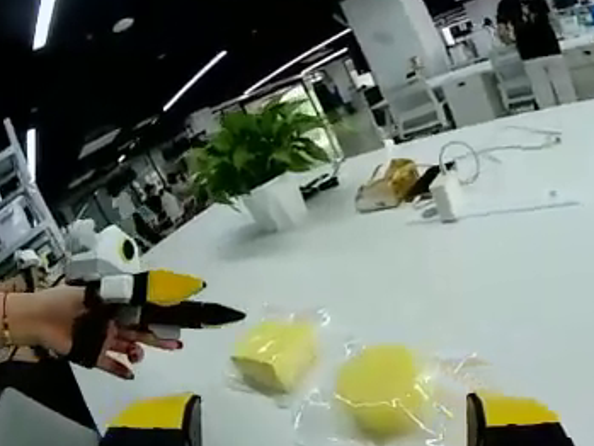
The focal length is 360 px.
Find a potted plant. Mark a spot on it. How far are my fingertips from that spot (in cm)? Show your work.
Where the fingertips would meet: at (361, 387), depth ≈ 12.8 cm
Potted plant: at (245, 165), depth ≈ 82.7 cm
Forward = object depth − fingertip depth = 82.7 − 12.8 = 69.9 cm
Right of the fingertips ≈ -21.5 cm
Down from the fingertips ≈ -23.4 cm
Total distance = √(forward² + right² + down²) = √(69.9² + (-21.5)² + (-23.4)²) = 76.8 cm
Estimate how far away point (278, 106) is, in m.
0.872
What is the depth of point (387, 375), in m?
0.277
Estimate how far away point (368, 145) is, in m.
5.495
